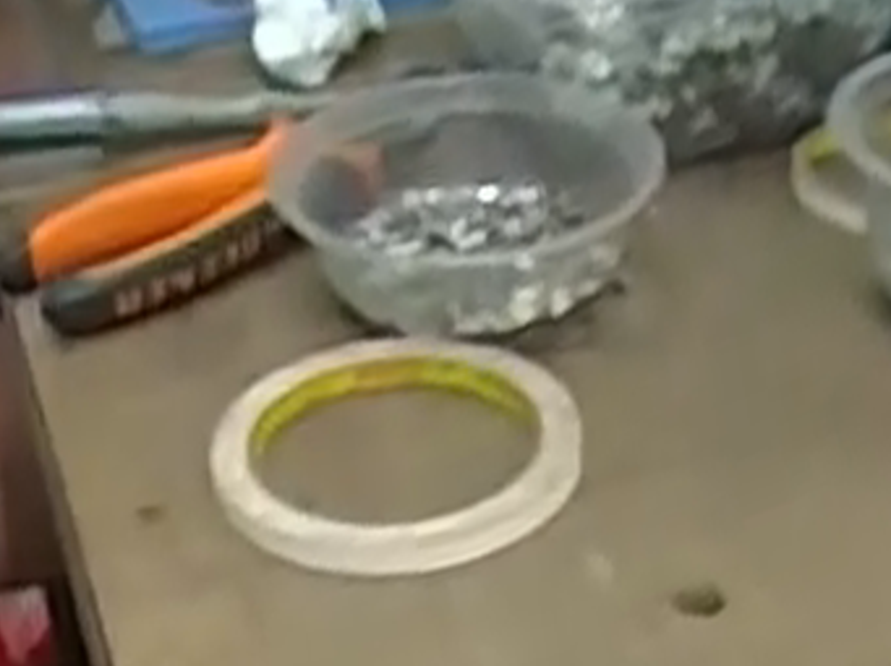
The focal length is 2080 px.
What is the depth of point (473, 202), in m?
0.619
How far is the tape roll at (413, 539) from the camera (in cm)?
56.1
